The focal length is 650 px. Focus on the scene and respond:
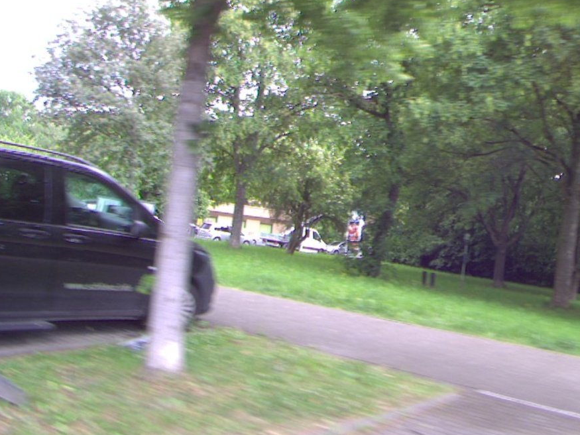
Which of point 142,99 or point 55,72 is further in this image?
point 142,99

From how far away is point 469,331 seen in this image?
9811 millimetres

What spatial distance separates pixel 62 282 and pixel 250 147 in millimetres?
24352

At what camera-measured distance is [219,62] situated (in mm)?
5750

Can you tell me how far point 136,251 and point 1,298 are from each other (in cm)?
145

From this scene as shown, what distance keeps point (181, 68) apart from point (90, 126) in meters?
18.9

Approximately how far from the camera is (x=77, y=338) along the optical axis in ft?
24.8

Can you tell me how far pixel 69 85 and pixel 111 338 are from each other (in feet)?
48.4

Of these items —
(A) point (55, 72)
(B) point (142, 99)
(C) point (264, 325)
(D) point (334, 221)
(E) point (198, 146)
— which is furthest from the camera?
(D) point (334, 221)

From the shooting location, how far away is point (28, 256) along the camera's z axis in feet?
22.3

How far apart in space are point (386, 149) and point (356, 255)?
13.5ft

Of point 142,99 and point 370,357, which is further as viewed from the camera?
point 142,99

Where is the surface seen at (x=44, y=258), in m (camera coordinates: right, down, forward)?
(-2.35, 0.40, 6.89)

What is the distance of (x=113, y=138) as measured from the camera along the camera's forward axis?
21273 millimetres

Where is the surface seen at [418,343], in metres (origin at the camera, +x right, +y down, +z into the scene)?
(1.71, 1.61, 8.49)

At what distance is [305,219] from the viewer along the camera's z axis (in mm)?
40974

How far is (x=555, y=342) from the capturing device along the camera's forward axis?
8999 millimetres

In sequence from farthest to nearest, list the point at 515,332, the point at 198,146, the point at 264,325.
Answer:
the point at 515,332 → the point at 264,325 → the point at 198,146

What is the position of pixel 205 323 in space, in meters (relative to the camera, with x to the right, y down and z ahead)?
(-1.02, 1.27, 8.36)

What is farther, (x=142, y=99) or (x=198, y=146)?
(x=142, y=99)

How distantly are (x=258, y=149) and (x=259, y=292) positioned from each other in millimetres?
21366

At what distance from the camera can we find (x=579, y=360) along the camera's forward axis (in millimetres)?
8055

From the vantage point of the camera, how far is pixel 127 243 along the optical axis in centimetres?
756
